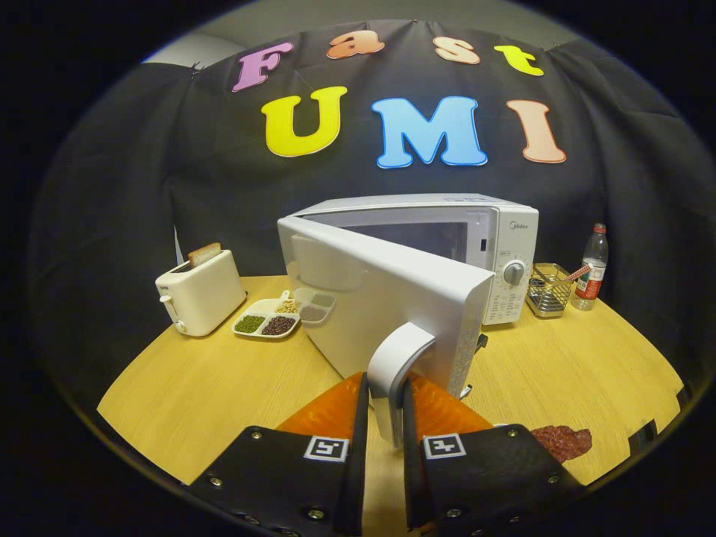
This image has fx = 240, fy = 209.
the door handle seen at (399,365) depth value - 113 mm
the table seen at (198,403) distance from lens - 276 mm
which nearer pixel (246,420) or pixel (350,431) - pixel (350,431)
